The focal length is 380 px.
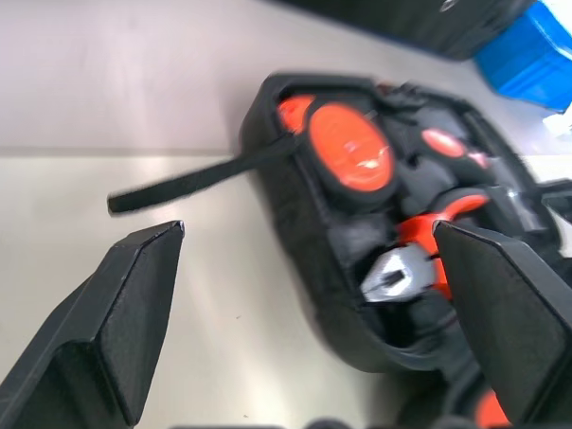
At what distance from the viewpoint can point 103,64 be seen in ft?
0.519

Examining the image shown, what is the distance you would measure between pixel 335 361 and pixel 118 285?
0.103m

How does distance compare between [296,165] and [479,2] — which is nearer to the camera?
[296,165]

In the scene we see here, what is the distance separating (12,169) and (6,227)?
2.1cm

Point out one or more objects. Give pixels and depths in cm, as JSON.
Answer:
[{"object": "thin black strap", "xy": [199, 179], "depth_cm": 13.1}]

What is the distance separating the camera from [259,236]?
0.156m

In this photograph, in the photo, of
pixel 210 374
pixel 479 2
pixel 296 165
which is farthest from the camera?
pixel 479 2

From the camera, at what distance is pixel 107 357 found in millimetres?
60

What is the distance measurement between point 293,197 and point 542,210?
236 mm

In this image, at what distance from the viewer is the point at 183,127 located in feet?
0.540

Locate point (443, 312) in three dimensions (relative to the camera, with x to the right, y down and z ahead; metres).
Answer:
(0.066, 0.041, 0.157)

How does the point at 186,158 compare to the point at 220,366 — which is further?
the point at 186,158

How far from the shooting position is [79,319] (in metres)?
0.060

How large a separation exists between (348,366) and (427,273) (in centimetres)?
5.4

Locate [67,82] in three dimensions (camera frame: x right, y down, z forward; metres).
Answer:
(-0.085, -0.052, 0.144)

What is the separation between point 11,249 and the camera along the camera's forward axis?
0.106 metres

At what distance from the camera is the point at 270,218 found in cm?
16.5

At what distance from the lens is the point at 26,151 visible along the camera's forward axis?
0.404 feet
